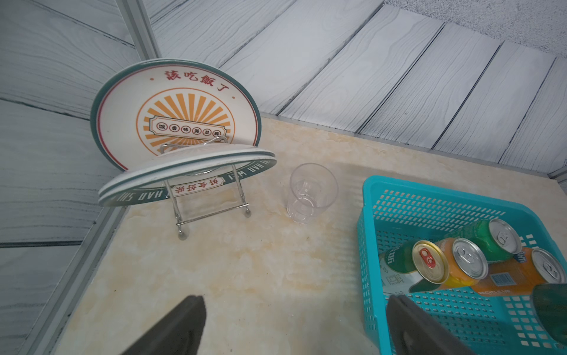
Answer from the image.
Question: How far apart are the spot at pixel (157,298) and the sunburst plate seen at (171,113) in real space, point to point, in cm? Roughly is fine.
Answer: 24

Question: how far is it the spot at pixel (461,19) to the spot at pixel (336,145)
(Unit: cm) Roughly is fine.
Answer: 30

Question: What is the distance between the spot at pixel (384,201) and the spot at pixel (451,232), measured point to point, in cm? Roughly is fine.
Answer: 15

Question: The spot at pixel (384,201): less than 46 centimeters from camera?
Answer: yes

